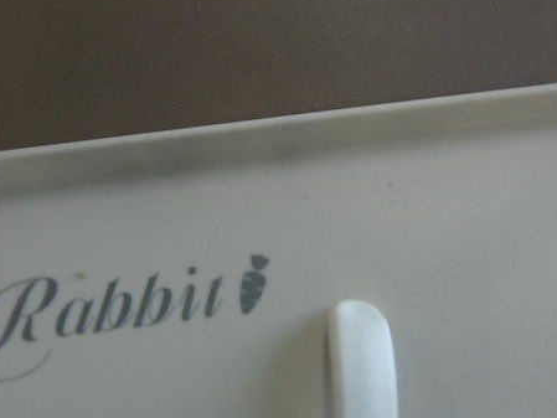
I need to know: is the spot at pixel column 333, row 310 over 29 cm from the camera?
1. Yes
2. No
2.
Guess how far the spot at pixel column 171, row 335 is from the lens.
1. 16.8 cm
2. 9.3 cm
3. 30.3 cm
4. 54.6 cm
1.
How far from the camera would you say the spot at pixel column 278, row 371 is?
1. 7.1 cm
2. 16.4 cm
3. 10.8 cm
2.
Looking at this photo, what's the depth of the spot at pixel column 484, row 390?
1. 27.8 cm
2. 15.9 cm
2.
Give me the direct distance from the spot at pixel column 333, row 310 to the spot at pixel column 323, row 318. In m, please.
0.007 m.
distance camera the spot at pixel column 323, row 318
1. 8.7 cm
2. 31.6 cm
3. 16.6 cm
3.
